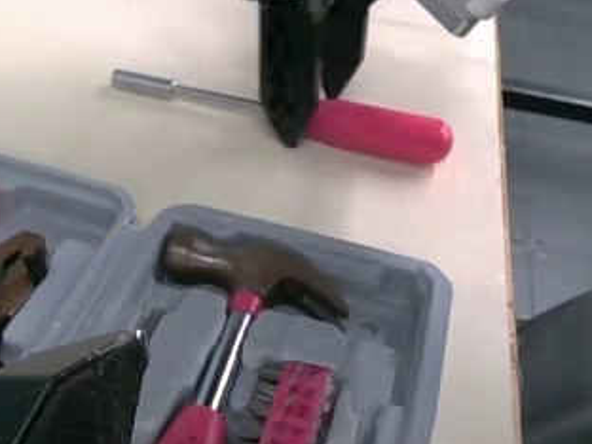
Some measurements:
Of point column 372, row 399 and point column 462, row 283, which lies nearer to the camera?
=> point column 372, row 399
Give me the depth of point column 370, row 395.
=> 0.248 metres
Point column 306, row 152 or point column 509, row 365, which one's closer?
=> point column 509, row 365
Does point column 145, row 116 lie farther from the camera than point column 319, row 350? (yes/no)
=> yes
